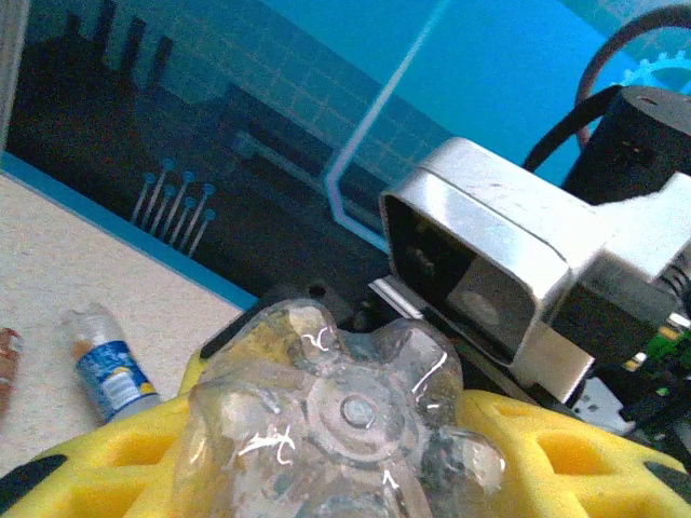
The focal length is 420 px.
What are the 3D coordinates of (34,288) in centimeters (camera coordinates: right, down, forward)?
(-38.9, 3.8, 51.9)

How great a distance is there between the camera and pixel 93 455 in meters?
0.06

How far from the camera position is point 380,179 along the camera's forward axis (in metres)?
0.62

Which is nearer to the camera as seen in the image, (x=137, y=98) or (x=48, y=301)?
(x=48, y=301)

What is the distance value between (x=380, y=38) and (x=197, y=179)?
34.4 cm

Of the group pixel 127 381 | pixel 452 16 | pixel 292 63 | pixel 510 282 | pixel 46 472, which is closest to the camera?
pixel 46 472

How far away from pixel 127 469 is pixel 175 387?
1.687ft

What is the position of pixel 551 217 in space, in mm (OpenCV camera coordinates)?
(40, -8, 81)

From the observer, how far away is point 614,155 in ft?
0.47

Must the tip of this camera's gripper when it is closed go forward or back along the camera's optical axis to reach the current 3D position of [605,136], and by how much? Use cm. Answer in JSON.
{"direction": "forward", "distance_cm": 5.3}

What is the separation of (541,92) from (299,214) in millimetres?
376

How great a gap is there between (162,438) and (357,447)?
3.3cm

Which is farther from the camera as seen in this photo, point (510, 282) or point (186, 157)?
point (186, 157)

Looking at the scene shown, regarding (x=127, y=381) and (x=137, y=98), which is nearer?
(x=127, y=381)

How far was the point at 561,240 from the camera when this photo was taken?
0.258 ft

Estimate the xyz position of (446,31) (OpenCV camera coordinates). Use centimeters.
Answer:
(12.6, -28.2, 51.8)

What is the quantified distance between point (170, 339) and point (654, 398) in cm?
55.9

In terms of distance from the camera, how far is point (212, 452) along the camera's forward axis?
62mm

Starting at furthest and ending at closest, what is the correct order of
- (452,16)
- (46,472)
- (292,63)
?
(292,63)
(452,16)
(46,472)

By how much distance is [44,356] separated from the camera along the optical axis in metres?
0.47

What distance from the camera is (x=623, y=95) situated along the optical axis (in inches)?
5.75

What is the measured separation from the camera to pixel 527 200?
0.08 m

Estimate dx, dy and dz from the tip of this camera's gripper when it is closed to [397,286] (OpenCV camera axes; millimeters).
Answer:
(18, -24, 63)

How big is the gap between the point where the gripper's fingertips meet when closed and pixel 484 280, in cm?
4.2

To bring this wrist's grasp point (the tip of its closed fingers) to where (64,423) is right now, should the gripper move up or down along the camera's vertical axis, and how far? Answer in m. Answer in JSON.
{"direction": "down", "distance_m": 0.135}

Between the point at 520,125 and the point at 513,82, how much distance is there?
57 mm

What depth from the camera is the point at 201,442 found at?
2.64 inches
